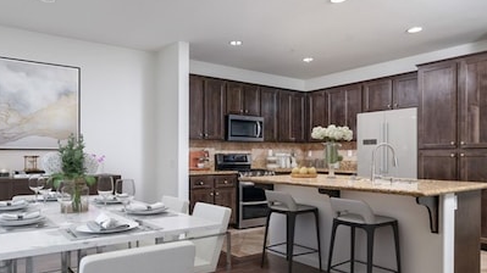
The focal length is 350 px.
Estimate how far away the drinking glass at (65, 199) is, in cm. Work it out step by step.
Edges: (64, 180), (67, 213)
Physical size ≈ 22.7 cm
Apparent size = √((67 − 64)² + (213 − 180)²) = 33 px
Distance = focal length × physical size / apparent size = 350 × 22.7 / 33 = 240.8 cm
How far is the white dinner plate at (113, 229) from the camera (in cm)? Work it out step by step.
Edges: (74, 227), (138, 227)
Physical size ≈ 33.6 cm
Apparent size = 138 − 74 = 64 px
Distance = focal length × physical size / apparent size = 350 × 33.6 / 64 = 183.8 cm
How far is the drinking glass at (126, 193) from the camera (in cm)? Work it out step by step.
Edges: (123, 178), (123, 210)
Physical size ≈ 24.5 cm
Apparent size = 210 − 178 = 32 px
Distance = focal length × physical size / apparent size = 350 × 24.5 / 32 = 268.0 cm
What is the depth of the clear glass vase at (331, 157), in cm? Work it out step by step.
Edges: (332, 141), (331, 176)
Physical size ≈ 37.0 cm
Apparent size = √((332 − 331)² + (176 − 141)²) = 35 px
Distance = focal length × physical size / apparent size = 350 × 37.0 / 35 = 370.0 cm
